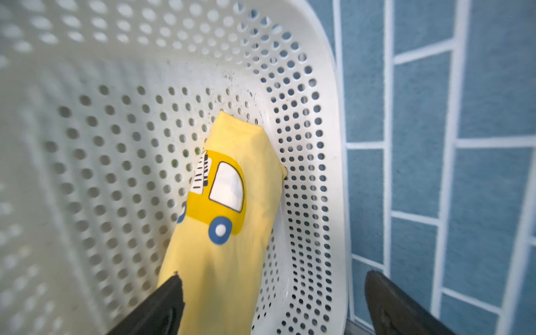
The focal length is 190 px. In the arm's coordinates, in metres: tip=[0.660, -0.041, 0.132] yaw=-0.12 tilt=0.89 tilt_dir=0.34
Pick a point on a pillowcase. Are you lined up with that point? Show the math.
Pillowcase: pixel (226, 217)
Going straight down, the gripper lands at: (204, 238)
Offset right in the picture ~ 0.018 m
Offset up in the picture ~ 0.011 m
Picture right, in the arm's axes = (cos(yaw), sin(yaw)) = (cos(-0.12), sin(-0.12)) = (0.993, -0.120)
Picture up, in the arm's axes = (-sin(yaw), cos(yaw)) = (0.120, 0.993)
Move = offset right * picture right + offset up * picture up = 0.018 * (0.993, -0.120) + 0.011 * (0.120, 0.993) = (0.019, 0.009) m
New position = tip + move = (0.660, -0.041) + (0.019, 0.009) = (0.679, -0.032) m
Distance to move = sqrt(0.019**2 + 0.009**2) = 0.021 m
Lined up (within 0.02 m)? 0.021 >= 0.02, so no
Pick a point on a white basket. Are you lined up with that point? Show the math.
White basket: pixel (333, 115)
Going straight down, the gripper lands at: (204, 238)
Offset right in the picture ~ 0.113 m
Offset up in the picture ~ 0.091 m
Picture right, in the arm's axes = (cos(yaw), sin(yaw)) = (cos(-0.12), sin(-0.12)) = (0.993, -0.120)
Picture up, in the arm's axes = (-sin(yaw), cos(yaw)) = (0.120, 0.993)
Move = offset right * picture right + offset up * picture up = 0.113 * (0.993, -0.120) + 0.091 * (0.120, 0.993) = (0.123, 0.077) m
New position = tip + move = (0.660, -0.041) + (0.123, 0.077) = (0.783, 0.036) m
Distance to move = sqrt(0.123**2 + 0.077**2) = 0.145 m
Lined up (within 0.02 m)? 0.145 >= 0.02, so no
